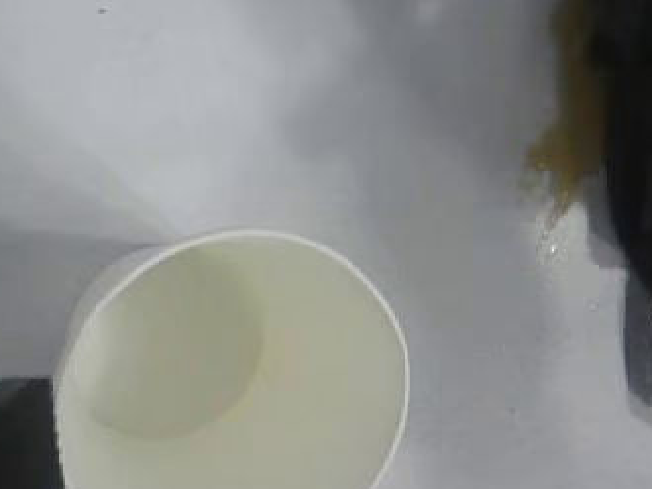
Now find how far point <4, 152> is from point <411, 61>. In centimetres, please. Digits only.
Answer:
11.4
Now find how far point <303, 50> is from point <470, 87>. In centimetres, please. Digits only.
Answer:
5.4
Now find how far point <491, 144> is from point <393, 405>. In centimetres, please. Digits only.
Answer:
11.5
